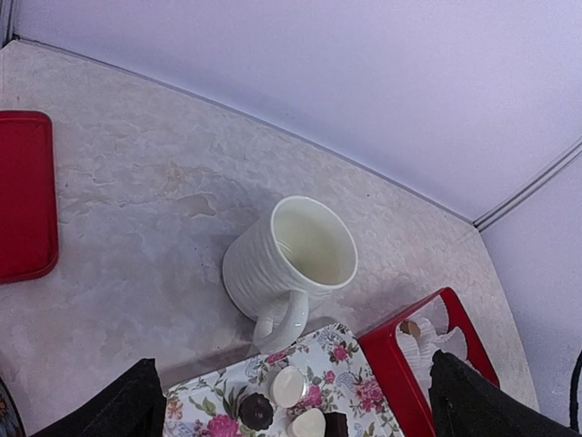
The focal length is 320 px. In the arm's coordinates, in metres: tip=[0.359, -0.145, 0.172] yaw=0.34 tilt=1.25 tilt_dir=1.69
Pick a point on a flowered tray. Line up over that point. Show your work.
Flowered tray: at (203, 404)
Where the gripper would land: (175, 414)
Error right in the picture ≈ 0.021 m
Error up in the picture ≈ 0.012 m
Picture right, in the arm's axes = (cos(yaw), sin(yaw)) = (cos(0.34), sin(0.34)) = (0.943, 0.333)
Picture up, in the arm's axes = (-sin(yaw), cos(yaw)) = (-0.333, 0.943)
Move = error right × picture right + error up × picture up = 0.021 × (0.943, 0.333) + 0.012 × (-0.333, 0.943) = (0.016, 0.018) m
Target = tip + move = (0.359, -0.145) + (0.016, 0.018) = (0.375, -0.127) m
Length of the move = √(0.016² + 0.018²) = 0.024 m
Lined up before the move (within 0.02 m)? 0.024 ≥ 0.02, so no
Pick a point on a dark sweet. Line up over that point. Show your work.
Dark sweet: at (255, 410)
Where the gripper would land: (175, 414)
Error right in the picture ≈ 0.058 m
Error up in the picture ≈ 0.011 m
Picture right, in the arm's axes = (cos(yaw), sin(yaw)) = (cos(0.34), sin(0.34)) = (0.943, 0.333)
Picture up, in the arm's axes = (-sin(yaw), cos(yaw)) = (-0.333, 0.943)
Move = error right × picture right + error up × picture up = 0.058 × (0.943, 0.333) + 0.011 × (-0.333, 0.943) = (0.051, 0.030) m
Target = tip + move = (0.359, -0.145) + (0.051, 0.030) = (0.410, -0.115) m
Length of the move = √(0.051² + 0.030²) = 0.059 m
Lined up before the move (within 0.02 m)? 0.059 ≥ 0.02, so no
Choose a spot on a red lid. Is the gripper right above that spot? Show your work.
Red lid: at (29, 232)
Where the gripper would land: (175, 414)
Error right in the picture ≈ -0.152 m
Error up in the picture ≈ 0.102 m
Picture right, in the arm's axes = (cos(yaw), sin(yaw)) = (cos(0.34), sin(0.34)) = (0.943, 0.333)
Picture up, in the arm's axes = (-sin(yaw), cos(yaw)) = (-0.333, 0.943)
Move = error right × picture right + error up × picture up = -0.152 × (0.943, 0.333) + 0.102 × (-0.333, 0.943) = (-0.177, 0.046) m
Target = tip + move = (0.359, -0.145) + (-0.177, 0.046) = (0.182, -0.099) m
Length of the move = √((-0.177)² + 0.046²) = 0.183 m
Lined up (within 0.02 m)? 0.183 ≥ 0.02, so no
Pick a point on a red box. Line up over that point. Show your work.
Red box: at (386, 360)
Where the gripper would land: (175, 414)
Error right in the picture ≈ 0.190 m
Error up in the picture ≈ 0.064 m
Picture right, in the arm's axes = (cos(yaw), sin(yaw)) = (cos(0.34), sin(0.34)) = (0.943, 0.333)
Picture up, in the arm's axes = (-sin(yaw), cos(yaw)) = (-0.333, 0.943)
Move = error right × picture right + error up × picture up = 0.190 × (0.943, 0.333) + 0.064 × (-0.333, 0.943) = (0.158, 0.124) m
Target = tip + move = (0.359, -0.145) + (0.158, 0.124) = (0.517, -0.021) m
Length of the move = √(0.158² + 0.124²) = 0.201 m
Lined up before the move (within 0.02 m)? 0.201 ≥ 0.02, so no
